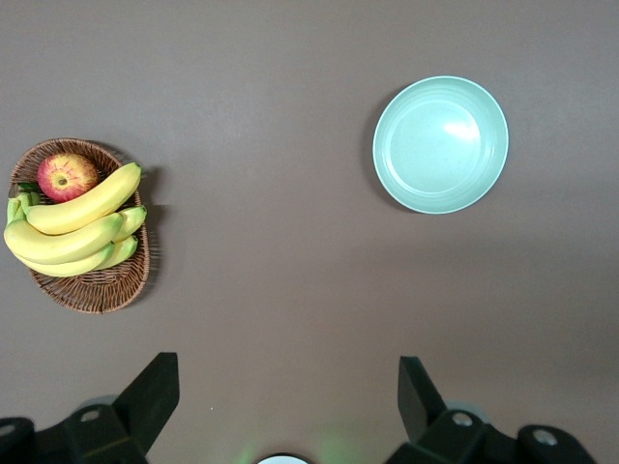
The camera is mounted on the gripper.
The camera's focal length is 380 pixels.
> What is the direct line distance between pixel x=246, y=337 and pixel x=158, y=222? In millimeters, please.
About 245 millimeters
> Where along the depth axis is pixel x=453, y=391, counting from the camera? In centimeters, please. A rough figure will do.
About 67 centimeters
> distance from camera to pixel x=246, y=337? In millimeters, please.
About 653 millimeters
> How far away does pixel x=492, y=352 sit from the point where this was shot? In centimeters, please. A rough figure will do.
About 65 centimeters
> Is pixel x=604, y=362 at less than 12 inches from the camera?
Nope
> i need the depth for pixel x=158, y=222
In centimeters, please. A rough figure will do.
About 61 centimeters
